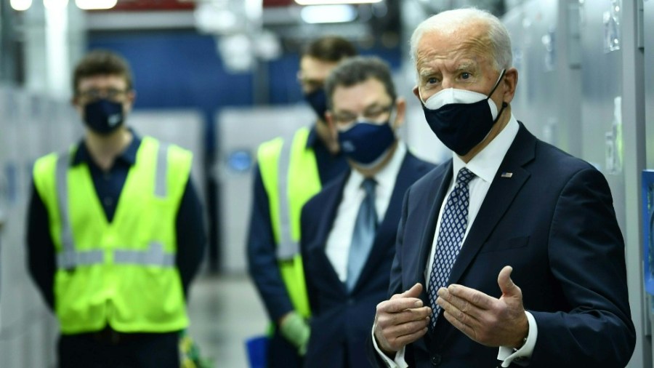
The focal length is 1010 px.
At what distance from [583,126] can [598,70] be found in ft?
1.01

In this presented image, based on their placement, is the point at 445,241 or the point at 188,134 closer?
the point at 445,241

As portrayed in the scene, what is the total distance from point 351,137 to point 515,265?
139 cm

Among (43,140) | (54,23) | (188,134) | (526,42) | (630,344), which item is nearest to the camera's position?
(630,344)

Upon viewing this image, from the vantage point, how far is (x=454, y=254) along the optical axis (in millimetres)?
2172

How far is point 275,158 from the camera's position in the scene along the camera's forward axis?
425 centimetres

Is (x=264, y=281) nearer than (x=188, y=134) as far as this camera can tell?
Yes

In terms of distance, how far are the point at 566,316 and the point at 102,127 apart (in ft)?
9.03

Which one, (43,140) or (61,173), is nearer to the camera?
(61,173)

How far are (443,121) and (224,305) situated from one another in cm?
1062

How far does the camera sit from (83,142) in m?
4.32

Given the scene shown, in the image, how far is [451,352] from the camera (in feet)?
6.97

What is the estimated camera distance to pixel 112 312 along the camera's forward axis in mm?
4004

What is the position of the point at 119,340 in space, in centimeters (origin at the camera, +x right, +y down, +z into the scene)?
(-82, 62, 402)

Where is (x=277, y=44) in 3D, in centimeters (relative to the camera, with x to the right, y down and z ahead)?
(-82, -233, 1698)

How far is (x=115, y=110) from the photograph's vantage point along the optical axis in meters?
4.25

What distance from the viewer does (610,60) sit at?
274cm

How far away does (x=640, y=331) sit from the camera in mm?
2557

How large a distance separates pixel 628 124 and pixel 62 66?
740cm

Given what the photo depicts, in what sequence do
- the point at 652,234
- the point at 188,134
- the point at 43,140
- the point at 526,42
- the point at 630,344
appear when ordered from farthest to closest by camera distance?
the point at 188,134
the point at 43,140
the point at 526,42
the point at 652,234
the point at 630,344

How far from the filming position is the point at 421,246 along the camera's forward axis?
2285 mm

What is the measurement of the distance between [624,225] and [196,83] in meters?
14.9

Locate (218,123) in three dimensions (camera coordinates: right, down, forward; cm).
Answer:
(-174, -97, 1620)
